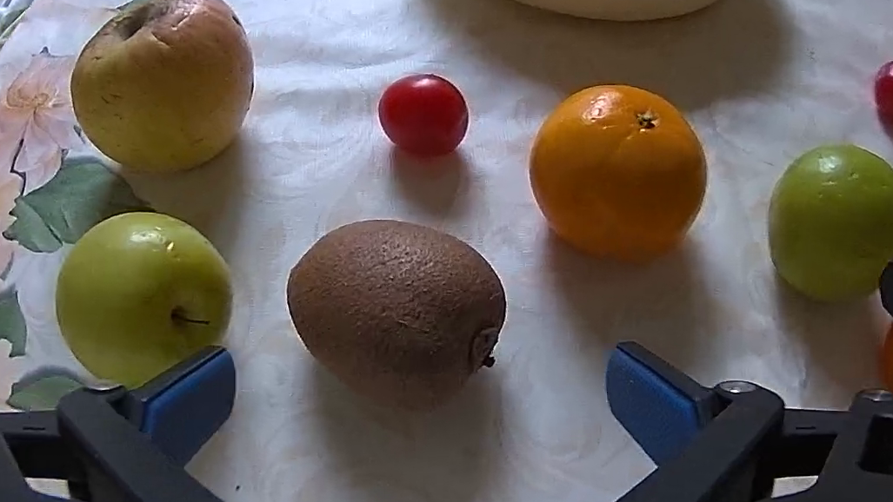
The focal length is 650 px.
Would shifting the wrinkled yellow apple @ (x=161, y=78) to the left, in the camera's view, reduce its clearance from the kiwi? No
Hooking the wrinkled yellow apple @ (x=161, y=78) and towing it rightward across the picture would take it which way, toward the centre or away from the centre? Toward the centre
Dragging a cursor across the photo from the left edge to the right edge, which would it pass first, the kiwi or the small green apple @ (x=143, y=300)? The small green apple
